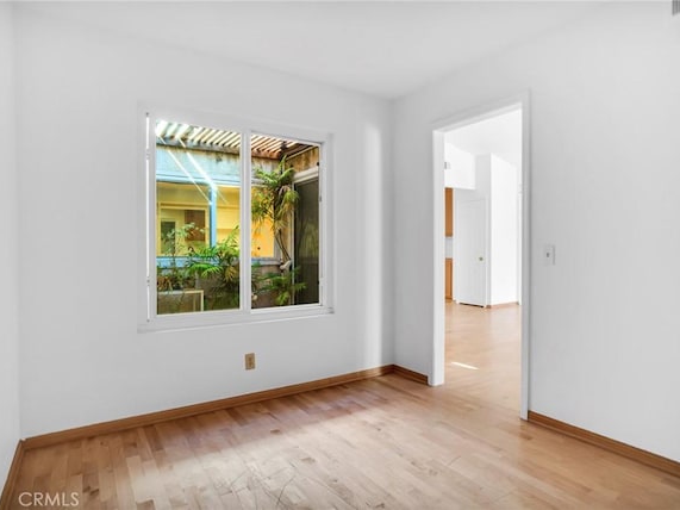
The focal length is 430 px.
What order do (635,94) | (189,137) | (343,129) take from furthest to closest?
(343,129) → (189,137) → (635,94)

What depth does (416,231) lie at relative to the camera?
386 cm

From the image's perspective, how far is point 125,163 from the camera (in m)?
2.84

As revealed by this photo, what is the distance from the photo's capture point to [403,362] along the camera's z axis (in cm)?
401

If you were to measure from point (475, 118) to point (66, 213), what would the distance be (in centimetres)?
295

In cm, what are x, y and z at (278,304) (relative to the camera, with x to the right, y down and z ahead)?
(-52, 42, 362)

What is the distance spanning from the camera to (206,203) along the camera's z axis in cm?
326

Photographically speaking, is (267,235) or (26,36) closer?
(26,36)

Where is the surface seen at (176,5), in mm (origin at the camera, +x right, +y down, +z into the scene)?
(-951, -1456, 2507)

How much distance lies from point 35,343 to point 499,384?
11.3ft

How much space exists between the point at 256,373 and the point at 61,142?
2.05 meters

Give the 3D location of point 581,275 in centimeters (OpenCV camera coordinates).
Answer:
(149, 13, 261)

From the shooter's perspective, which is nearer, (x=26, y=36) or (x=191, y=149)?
(x=26, y=36)

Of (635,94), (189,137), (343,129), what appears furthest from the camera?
(343,129)

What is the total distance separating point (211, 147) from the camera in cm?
329

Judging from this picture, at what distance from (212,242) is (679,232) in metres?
2.94

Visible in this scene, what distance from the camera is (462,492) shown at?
6.74 feet

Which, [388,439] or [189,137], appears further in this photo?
[189,137]

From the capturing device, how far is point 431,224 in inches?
145

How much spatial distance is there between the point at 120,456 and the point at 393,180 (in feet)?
9.98

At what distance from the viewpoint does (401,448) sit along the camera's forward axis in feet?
8.26

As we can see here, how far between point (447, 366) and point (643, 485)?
7.19ft

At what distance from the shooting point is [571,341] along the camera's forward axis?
2.67 m
